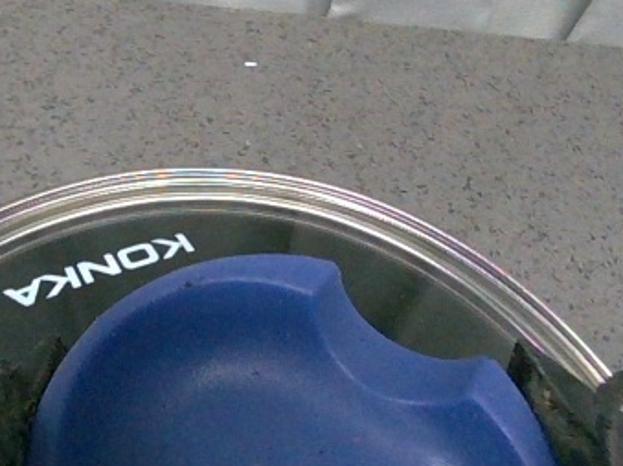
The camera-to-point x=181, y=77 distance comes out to 32.0 cm.
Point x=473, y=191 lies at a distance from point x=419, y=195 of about 2.3 cm.
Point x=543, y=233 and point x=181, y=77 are 16.4 cm apart.
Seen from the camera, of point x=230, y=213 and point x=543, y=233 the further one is point x=543, y=233.
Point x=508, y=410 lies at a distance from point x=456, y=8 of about 31.9 cm.
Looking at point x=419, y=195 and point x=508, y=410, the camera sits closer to point x=508, y=410.
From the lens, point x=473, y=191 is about 30.9 cm away.
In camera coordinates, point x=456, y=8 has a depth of 37.2 cm.
